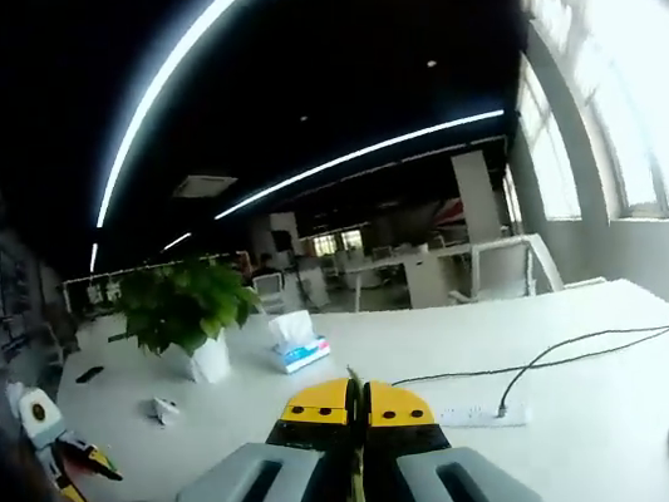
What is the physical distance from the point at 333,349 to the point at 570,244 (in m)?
2.869

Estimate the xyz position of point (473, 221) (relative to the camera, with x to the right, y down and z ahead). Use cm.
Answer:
(264.1, -57.8, 456.7)

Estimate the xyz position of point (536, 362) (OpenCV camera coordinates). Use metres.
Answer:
(0.267, 0.151, 0.257)

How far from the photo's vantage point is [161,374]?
0.474 metres

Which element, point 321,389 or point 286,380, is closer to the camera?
point 321,389

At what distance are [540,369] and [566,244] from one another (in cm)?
295.6

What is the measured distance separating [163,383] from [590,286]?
0.999m

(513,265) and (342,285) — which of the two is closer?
(513,265)

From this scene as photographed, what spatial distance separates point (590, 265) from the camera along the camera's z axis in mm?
1495

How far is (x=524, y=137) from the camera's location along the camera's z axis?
308.5 centimetres

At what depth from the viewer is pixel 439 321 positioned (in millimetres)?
554

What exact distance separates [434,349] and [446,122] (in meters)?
3.986

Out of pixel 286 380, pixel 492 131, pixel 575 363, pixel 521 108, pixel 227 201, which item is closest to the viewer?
pixel 575 363

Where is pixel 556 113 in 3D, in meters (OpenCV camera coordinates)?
(1.978, -1.295, 1.543)

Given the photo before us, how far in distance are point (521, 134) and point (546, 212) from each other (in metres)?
1.398

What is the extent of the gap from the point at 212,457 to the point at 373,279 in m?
4.147

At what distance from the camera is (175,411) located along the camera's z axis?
31.1cm

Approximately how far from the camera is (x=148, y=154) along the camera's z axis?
2.721 m

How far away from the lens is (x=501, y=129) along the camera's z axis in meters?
3.850

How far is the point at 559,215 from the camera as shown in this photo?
2.289 metres

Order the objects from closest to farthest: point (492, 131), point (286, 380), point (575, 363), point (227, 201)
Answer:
point (575, 363) → point (286, 380) → point (492, 131) → point (227, 201)

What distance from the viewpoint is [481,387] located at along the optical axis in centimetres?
25.7

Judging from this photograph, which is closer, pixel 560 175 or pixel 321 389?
pixel 321 389
